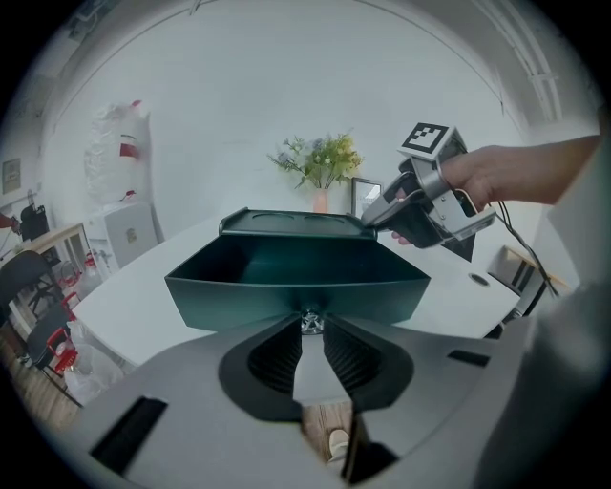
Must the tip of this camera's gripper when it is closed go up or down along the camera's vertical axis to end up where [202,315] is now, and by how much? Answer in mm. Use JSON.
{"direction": "down", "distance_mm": 22}

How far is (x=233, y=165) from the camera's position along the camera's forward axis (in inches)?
20.32

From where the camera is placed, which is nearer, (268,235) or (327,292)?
(327,292)

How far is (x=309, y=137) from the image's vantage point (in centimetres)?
50.1

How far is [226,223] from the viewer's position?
19.6 centimetres

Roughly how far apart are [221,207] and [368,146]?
0.704 m

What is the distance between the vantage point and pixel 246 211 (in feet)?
0.939

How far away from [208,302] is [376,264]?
224 millimetres

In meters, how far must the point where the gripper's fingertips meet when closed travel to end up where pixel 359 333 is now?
0.043

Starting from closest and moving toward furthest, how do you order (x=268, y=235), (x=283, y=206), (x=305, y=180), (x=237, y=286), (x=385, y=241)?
1. (x=237, y=286)
2. (x=268, y=235)
3. (x=385, y=241)
4. (x=305, y=180)
5. (x=283, y=206)

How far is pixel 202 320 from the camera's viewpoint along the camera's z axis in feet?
0.401

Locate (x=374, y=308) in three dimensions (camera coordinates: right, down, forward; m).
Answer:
(0.068, 0.068, 0.132)

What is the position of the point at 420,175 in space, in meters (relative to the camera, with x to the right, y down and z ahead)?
(0.133, -0.081, 0.136)

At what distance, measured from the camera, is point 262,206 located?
1.952 ft

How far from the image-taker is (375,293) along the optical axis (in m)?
0.126

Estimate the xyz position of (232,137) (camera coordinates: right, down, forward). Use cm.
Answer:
(-30.9, -43.3, 47.0)

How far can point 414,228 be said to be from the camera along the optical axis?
0.615 ft

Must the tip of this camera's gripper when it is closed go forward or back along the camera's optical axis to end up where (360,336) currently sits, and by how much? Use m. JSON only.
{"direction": "back", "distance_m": 0.041}

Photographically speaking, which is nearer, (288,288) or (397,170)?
(288,288)

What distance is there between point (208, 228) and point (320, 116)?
1.939ft

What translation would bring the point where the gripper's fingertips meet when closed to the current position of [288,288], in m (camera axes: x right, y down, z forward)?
(-0.024, -0.015, 0.006)

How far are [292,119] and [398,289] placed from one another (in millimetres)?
653

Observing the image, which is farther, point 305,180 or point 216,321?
point 305,180

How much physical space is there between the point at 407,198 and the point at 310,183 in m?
0.419

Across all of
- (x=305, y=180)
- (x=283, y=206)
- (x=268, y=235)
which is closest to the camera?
(x=268, y=235)

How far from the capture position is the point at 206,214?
0.581 metres

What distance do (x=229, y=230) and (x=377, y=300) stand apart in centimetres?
20.0
